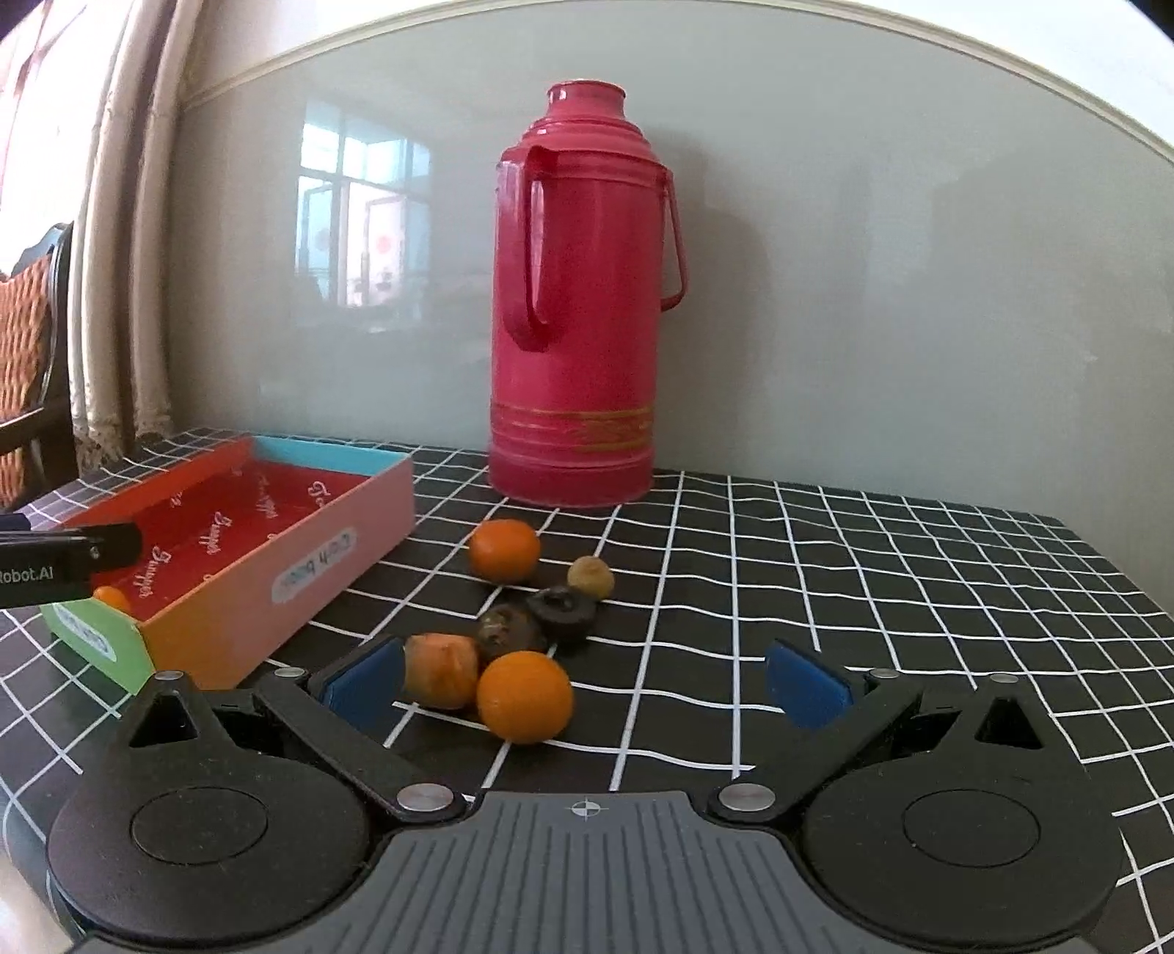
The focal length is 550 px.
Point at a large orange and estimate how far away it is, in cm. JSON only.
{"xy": [523, 690], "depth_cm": 20.1}
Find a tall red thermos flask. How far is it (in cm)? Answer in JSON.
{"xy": [585, 190], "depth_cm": 35.9}
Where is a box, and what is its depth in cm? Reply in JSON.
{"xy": [299, 528], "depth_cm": 25.7}
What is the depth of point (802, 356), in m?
0.507
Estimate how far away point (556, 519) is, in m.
0.424
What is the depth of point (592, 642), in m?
0.278
